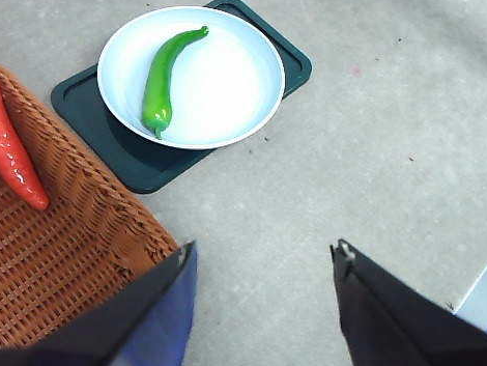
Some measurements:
The gap from the gripper tips to the basket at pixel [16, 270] is around 13.5 inches.
The approach-axis offset between the TCP and the pepper at pixel [156, 106] is 13.9 inches.
